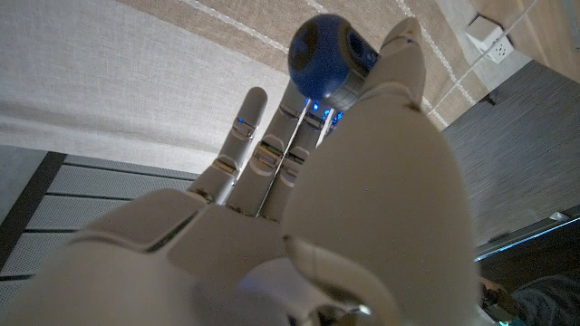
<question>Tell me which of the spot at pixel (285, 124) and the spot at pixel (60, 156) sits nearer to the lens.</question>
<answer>The spot at pixel (285, 124) is the nearer one.</answer>
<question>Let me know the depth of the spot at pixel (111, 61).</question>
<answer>Roughly 17 in from the viewpoint.</answer>
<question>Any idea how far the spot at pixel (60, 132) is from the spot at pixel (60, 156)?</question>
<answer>Looks like 37 in.</answer>
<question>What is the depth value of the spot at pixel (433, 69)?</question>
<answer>It's roughly 25 in from the lens.</answer>
